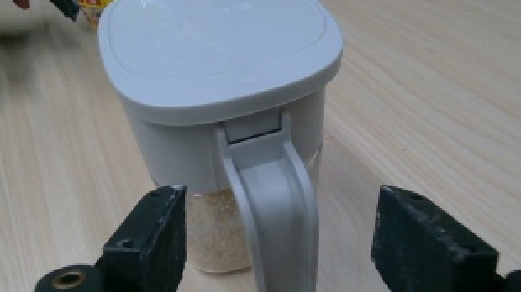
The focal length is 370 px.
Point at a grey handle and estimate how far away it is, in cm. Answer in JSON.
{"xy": [266, 172], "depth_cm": 12.1}
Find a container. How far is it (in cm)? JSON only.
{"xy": [246, 103], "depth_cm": 10.6}
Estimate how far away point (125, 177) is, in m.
0.235
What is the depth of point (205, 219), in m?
0.145
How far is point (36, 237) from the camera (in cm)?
21.0
